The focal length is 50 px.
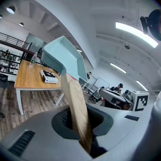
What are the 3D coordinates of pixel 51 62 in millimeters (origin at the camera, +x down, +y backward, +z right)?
(-45, -102, -71)

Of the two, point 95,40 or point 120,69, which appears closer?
point 95,40

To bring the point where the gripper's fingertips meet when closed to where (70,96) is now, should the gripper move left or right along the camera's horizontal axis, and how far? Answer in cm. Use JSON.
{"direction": "left", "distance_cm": 2.3}

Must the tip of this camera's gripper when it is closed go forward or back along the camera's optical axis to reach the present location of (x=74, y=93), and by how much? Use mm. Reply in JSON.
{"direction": "back", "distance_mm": 30}

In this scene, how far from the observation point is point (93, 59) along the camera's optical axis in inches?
128.77

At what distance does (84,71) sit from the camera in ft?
0.644

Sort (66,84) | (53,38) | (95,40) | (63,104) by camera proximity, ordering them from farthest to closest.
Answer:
1. (53,38)
2. (95,40)
3. (63,104)
4. (66,84)

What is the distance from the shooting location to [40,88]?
522mm

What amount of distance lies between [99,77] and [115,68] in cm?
163.4

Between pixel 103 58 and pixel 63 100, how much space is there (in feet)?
13.740

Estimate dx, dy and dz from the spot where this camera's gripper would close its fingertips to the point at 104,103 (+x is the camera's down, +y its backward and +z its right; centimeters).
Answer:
(5.0, -7.8, 10.4)

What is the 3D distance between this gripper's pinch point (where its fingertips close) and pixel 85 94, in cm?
349.3

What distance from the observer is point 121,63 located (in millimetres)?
2677

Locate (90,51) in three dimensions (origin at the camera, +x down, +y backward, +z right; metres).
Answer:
(-1.681, -2.527, 0.571)

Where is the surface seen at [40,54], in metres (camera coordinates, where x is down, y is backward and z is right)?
(-2.762, -3.631, -4.152)

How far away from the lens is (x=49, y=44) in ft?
0.326

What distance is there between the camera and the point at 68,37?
11.780ft

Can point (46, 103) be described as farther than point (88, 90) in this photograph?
No

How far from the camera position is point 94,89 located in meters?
4.319

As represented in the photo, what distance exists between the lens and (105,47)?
252.6 cm

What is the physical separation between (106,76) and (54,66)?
4.654 meters

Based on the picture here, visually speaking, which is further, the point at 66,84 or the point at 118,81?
the point at 118,81

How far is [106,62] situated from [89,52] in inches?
96.06

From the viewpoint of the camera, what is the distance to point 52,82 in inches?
30.54

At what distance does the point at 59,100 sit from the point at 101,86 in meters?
3.826

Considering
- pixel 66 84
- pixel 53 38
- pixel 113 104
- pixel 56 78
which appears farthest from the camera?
pixel 53 38

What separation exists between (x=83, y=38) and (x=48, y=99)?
2.681 metres
